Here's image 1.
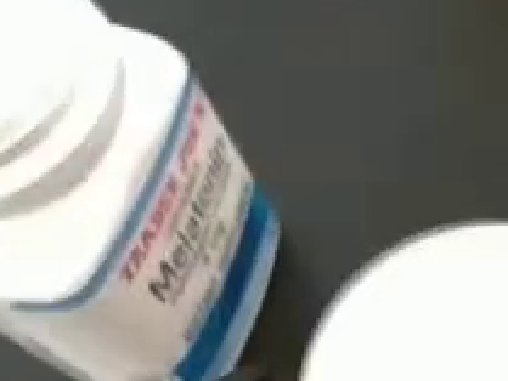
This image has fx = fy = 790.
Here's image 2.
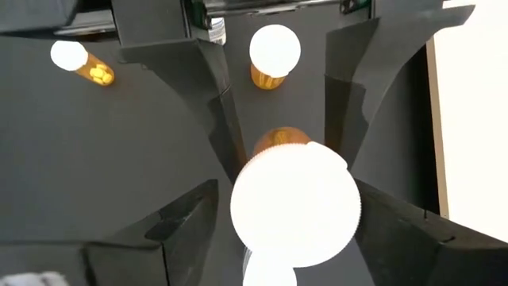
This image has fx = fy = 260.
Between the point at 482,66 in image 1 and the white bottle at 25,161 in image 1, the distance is 11.7 cm.
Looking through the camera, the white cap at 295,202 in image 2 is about 9.0 cm away.
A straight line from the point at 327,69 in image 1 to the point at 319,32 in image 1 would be 1.3 cm long.
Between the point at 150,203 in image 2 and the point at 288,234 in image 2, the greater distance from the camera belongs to the point at 150,203 in image 2.
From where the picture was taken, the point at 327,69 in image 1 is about 20.4 cm away.
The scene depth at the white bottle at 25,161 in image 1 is 11.5 cm.
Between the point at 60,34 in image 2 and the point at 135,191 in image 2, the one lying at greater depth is the point at 135,191 in image 2.
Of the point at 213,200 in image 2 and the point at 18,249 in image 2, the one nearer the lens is the point at 18,249 in image 2.
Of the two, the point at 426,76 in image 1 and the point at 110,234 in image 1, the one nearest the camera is the point at 110,234 in image 1.
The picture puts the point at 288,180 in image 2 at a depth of 8.9 cm.
